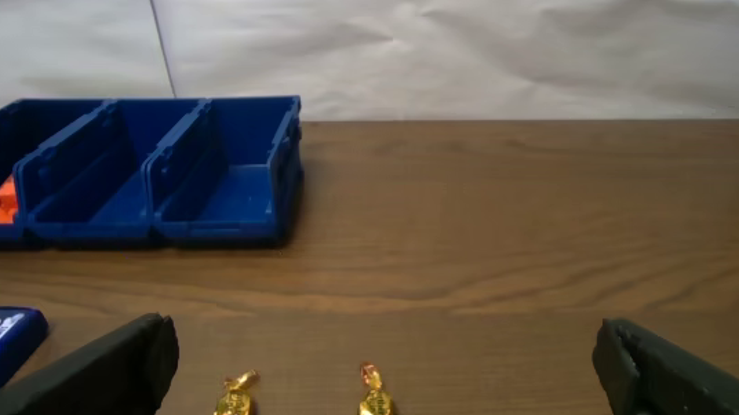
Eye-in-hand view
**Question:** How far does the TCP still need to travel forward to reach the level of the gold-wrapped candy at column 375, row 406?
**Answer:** about 8.5 cm

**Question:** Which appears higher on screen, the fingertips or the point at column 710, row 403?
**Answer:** the fingertips

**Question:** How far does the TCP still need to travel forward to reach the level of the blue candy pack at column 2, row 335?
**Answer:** about 11.9 cm

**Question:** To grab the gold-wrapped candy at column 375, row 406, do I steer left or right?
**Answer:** left

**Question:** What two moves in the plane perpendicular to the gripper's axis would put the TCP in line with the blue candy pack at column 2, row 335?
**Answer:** 24.0 cm to the left / 14.0 cm down

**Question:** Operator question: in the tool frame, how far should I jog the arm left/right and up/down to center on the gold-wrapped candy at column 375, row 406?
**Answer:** 1.0 cm to the left / 15.2 cm down

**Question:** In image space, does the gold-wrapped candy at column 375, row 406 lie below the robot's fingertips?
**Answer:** yes

